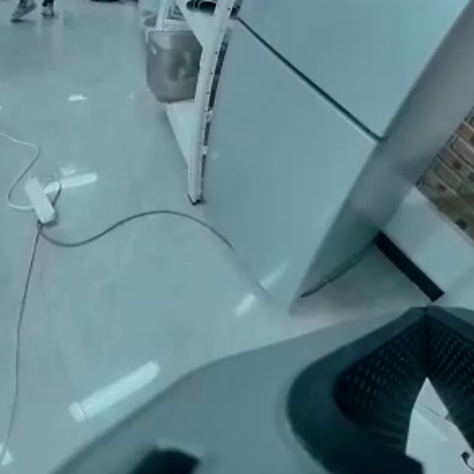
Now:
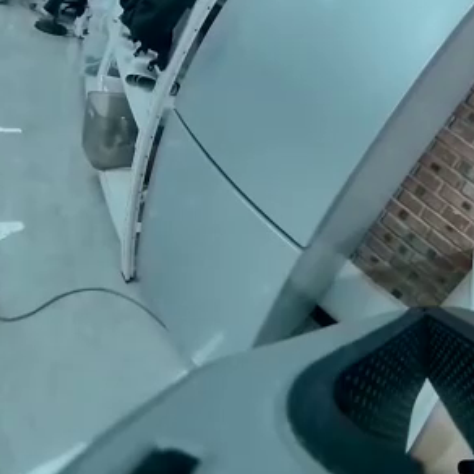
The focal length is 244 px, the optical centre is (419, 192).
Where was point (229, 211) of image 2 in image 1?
[299, 108]
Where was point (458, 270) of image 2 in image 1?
out of view
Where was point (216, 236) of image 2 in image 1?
[284, 137]
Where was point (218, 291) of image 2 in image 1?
[284, 197]
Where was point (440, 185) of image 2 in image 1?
out of view
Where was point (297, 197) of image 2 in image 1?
[375, 81]
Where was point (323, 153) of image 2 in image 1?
[406, 29]
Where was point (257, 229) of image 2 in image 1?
[328, 123]
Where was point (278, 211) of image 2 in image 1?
[352, 100]
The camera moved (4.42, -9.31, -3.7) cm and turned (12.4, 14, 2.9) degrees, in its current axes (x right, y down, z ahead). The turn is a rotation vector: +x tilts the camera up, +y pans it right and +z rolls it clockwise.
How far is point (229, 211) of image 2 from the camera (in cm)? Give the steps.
Same point in image 1: (299, 108)
Lens distortion: too large to triangulate
Depth: about 40.4 cm
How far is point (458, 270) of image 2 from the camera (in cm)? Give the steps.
Same point in image 1: out of view, so can't triangulate
Depth: about 95.2 cm
